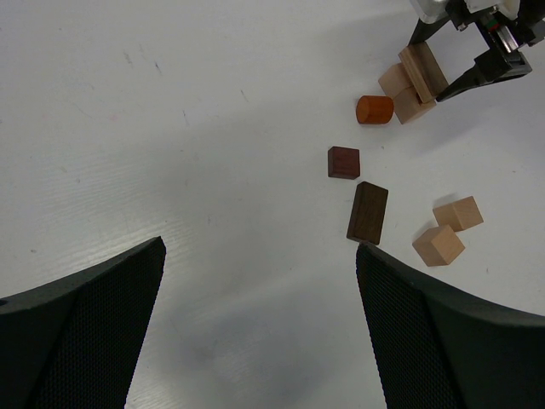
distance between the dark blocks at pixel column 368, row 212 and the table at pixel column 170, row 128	20.7cm
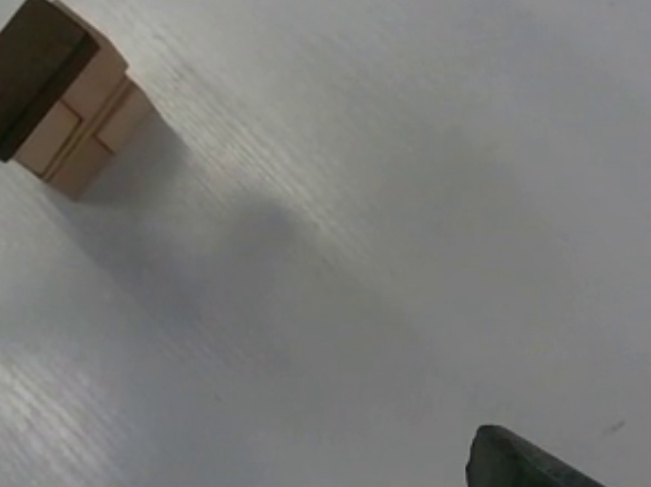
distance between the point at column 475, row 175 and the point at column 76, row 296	19.3cm
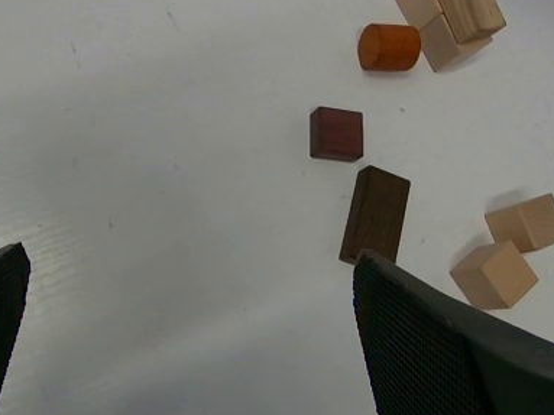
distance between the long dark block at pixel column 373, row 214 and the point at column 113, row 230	15.2cm
